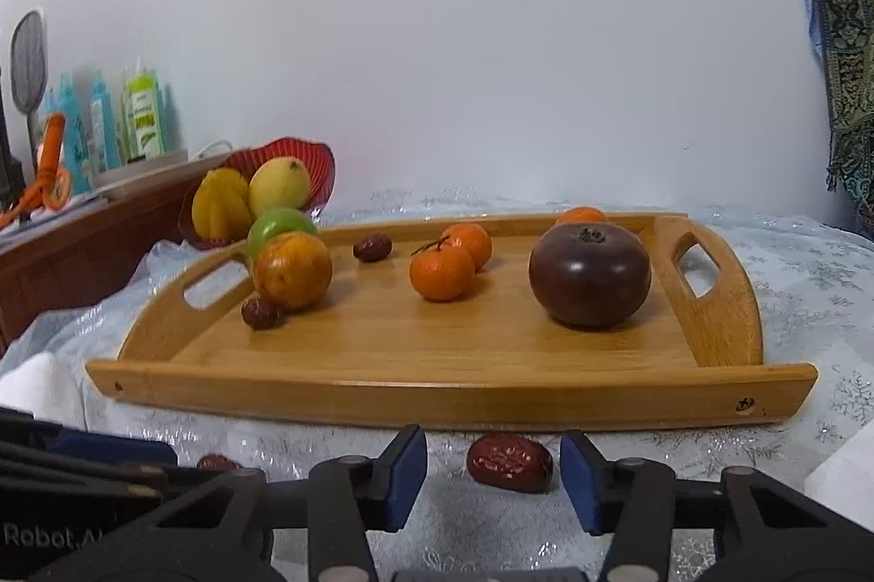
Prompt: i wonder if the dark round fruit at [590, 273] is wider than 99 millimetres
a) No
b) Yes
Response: a)

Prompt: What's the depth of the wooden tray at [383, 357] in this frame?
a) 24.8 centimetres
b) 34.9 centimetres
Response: a)

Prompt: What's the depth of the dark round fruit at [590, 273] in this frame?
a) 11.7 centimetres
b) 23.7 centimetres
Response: b)

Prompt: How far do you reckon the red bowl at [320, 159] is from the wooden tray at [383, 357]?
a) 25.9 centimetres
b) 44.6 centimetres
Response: b)

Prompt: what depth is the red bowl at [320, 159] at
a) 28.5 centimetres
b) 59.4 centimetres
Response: b)

